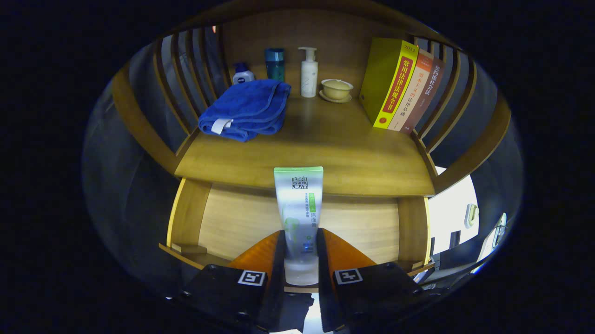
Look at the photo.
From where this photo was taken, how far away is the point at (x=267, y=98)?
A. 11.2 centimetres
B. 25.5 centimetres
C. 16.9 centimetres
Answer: B.
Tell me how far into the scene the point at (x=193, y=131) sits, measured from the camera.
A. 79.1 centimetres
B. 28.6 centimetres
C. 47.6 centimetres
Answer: B.
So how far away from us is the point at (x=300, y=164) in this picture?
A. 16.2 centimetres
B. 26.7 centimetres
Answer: B.
